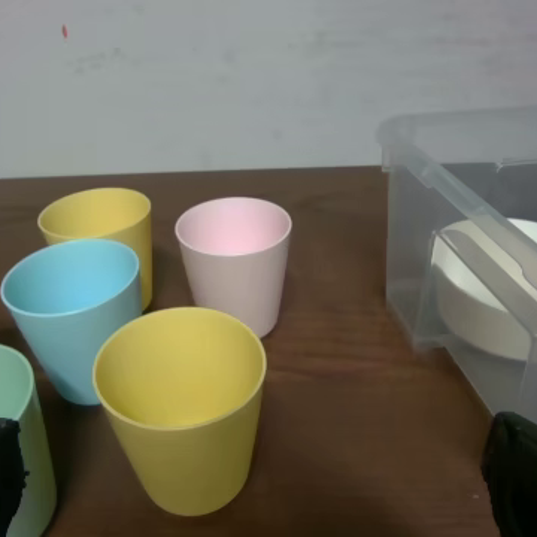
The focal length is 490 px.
- In the left-right direction, how far is the yellow cup at 182,360 from the fingers?
- 3.1 centimetres left
- Fingertips to the small white bowl at 481,321, what's the distance?
- around 21.3 centimetres
- How far past the fingertips, in the pointing direction, is the yellow cup at 182,360?
- around 13.5 centimetres
